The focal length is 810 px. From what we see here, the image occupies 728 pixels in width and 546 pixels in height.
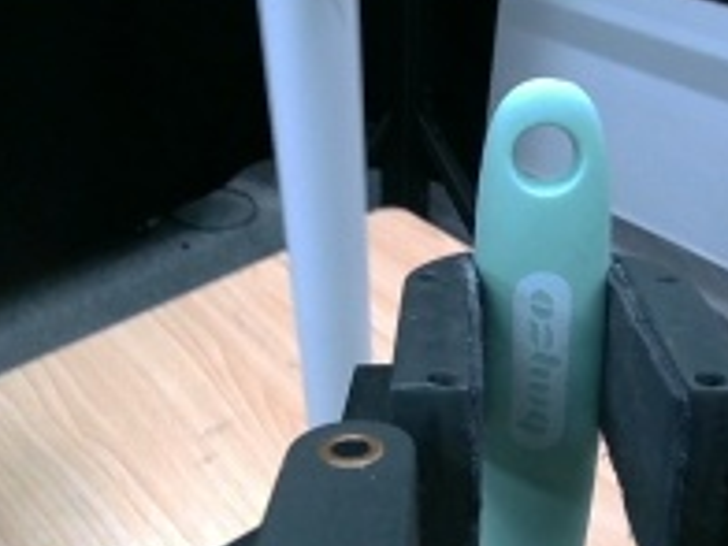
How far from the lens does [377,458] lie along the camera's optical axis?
6.9 centimetres

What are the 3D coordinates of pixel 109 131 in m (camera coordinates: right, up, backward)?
(-0.467, 0.265, -1.582)

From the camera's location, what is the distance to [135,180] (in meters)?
1.676

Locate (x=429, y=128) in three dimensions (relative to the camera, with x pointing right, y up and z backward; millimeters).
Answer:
(135, 291, -1618)

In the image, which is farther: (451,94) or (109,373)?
(451,94)

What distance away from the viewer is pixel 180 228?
1.933 m

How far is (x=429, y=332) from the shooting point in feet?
0.280

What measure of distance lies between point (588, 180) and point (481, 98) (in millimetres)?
1678

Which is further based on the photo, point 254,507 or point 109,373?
point 109,373

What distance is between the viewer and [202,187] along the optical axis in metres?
1.804

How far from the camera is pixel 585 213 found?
0.093m

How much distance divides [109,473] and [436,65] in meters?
1.224

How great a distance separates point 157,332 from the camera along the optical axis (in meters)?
0.640

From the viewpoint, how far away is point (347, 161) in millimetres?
173

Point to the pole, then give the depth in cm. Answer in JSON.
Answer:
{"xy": [306, 105], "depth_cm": 16.5}

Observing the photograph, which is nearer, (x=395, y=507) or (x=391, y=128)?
(x=395, y=507)

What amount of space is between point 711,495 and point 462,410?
2.5 cm

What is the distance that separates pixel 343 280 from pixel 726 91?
1447 mm
